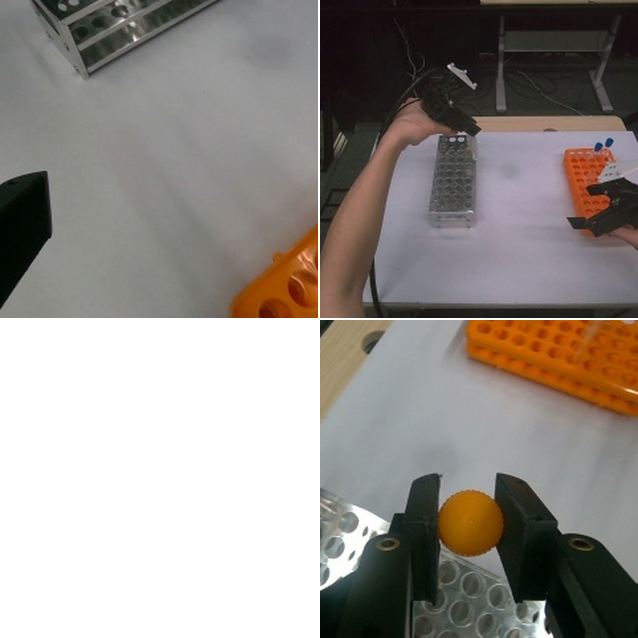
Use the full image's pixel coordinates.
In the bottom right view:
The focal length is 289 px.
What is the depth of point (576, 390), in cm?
35.6
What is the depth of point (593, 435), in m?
0.356
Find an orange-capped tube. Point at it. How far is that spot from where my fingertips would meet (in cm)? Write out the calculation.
Where the fingertips would meet: at (465, 498), depth ≈ 11.4 cm
Orange-capped tube: at (471, 523), depth ≈ 8.4 cm
Ahead = object depth − fingertip depth = 8.4 − 11.4 = -3.0 cm
Right of the fingertips ≈ -0.1 cm
Down from the fingertips ≈ 0.5 cm
Distance = √(ahead² + right² + down²) = √((-3.0)² + (-0.1)² + 0.5²) = 3.0 cm
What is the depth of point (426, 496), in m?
0.089
